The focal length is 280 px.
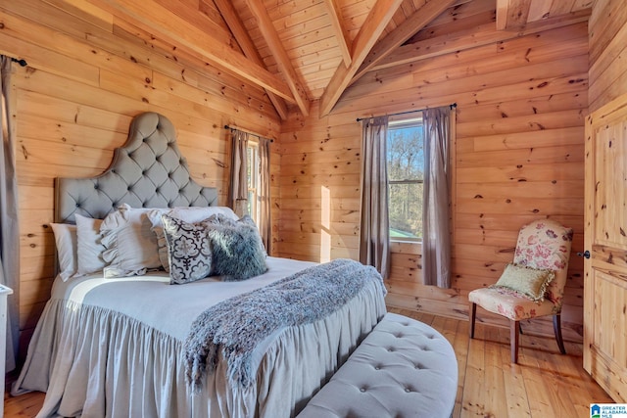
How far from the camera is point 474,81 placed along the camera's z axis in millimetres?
3000

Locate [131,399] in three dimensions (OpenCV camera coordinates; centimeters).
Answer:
(-88, 92, 137)

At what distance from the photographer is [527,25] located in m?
2.73

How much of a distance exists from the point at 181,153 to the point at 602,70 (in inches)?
148

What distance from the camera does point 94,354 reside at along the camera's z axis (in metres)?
1.54

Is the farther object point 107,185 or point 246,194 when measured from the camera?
point 246,194

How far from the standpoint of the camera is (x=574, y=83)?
103 inches

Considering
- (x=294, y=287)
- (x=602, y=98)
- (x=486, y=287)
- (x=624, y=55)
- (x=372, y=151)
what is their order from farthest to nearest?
(x=372, y=151), (x=486, y=287), (x=602, y=98), (x=624, y=55), (x=294, y=287)

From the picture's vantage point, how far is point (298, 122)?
13.6 ft

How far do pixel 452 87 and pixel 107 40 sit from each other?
329cm

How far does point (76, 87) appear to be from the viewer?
2150 millimetres

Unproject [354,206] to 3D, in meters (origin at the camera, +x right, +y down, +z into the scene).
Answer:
(0.54, -0.04, 3.74)

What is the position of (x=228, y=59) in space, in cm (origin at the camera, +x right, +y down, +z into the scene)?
(-82, -145, 275)

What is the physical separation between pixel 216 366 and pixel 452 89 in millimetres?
3354

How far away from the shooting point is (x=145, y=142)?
2498 mm

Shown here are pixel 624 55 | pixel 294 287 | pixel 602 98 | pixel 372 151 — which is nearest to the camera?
pixel 294 287

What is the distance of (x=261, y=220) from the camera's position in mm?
3852

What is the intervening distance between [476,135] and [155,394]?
3382 mm

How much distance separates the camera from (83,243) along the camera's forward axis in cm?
192

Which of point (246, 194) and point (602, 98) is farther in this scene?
point (246, 194)

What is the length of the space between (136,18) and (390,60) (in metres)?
2.55

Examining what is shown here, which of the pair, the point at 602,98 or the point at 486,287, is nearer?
the point at 602,98

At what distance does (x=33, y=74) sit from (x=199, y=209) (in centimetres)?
141
